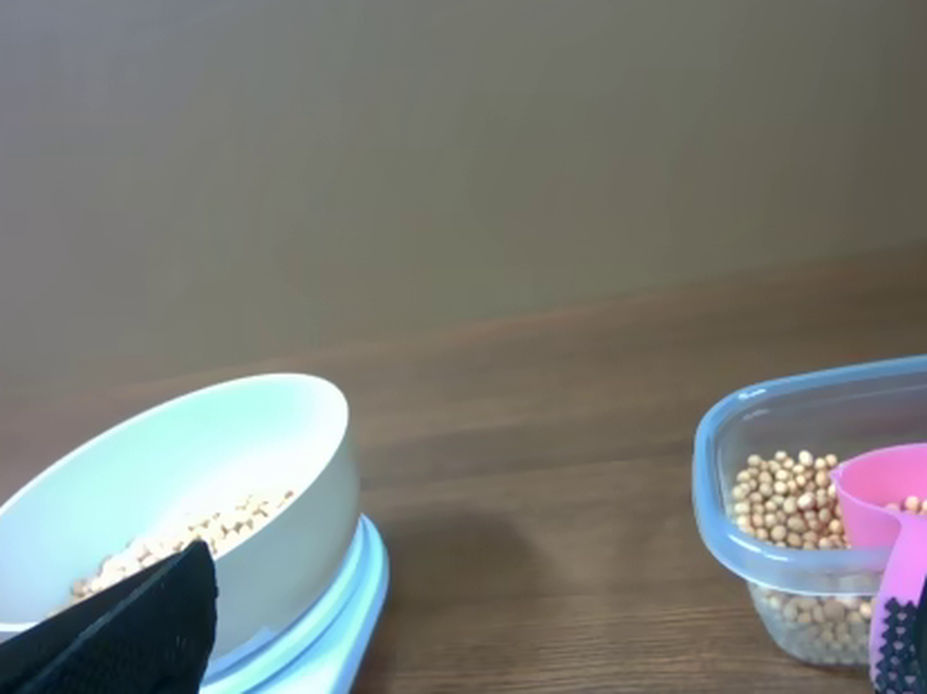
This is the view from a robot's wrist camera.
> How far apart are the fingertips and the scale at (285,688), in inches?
10.4 in.
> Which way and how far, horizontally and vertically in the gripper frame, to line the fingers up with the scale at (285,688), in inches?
4.7 in left; 7.6 in down.
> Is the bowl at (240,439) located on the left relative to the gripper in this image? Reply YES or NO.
YES.
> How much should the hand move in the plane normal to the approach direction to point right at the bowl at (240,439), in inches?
7.1 in left; 5.9 in down.
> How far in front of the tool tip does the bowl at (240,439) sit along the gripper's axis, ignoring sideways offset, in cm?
26.1 cm.
